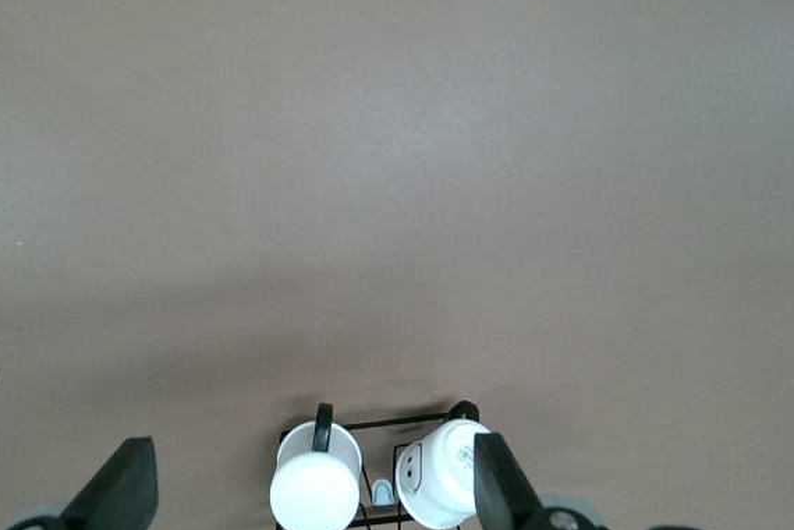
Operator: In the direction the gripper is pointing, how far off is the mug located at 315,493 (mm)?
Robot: Around 338 millimeters forward.
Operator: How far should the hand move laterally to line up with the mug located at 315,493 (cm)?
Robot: For the mug located at 315,493: 2.1 centimeters to the left.
